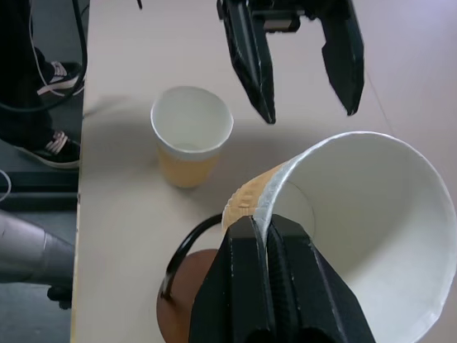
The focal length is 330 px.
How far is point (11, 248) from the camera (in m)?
0.45
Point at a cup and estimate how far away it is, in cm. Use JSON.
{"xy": [191, 119], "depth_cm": 33.6}
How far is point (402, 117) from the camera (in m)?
0.47
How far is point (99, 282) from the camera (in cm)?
30.2
